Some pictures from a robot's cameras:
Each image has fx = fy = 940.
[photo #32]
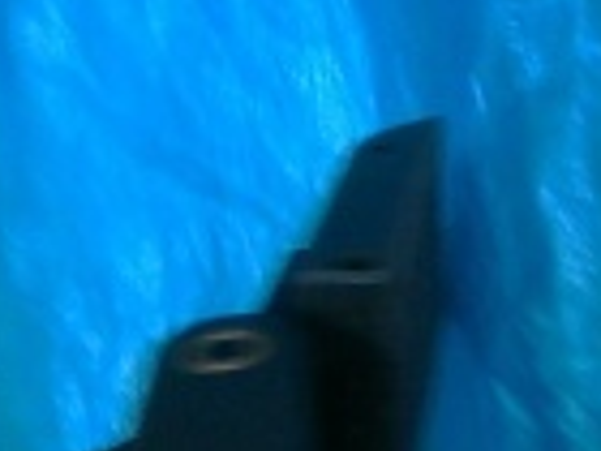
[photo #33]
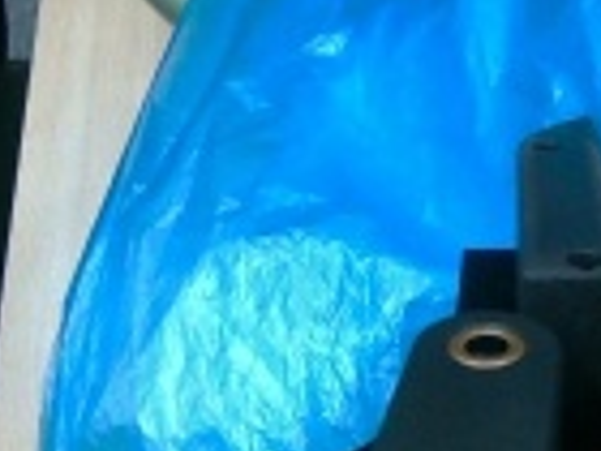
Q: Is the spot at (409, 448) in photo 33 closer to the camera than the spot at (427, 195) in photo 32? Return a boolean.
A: true
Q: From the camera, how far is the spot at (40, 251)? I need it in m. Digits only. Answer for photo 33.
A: 0.406
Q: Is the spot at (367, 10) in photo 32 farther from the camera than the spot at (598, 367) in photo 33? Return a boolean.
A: true
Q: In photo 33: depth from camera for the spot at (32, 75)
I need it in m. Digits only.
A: 0.449
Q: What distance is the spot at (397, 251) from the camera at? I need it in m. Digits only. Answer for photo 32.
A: 0.078
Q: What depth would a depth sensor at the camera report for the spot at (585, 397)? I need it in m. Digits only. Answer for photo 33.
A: 0.077
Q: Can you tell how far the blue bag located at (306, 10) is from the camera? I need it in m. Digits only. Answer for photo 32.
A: 0.112
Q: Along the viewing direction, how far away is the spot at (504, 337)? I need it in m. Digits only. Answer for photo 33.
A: 0.072
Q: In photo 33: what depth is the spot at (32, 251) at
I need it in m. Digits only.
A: 0.406
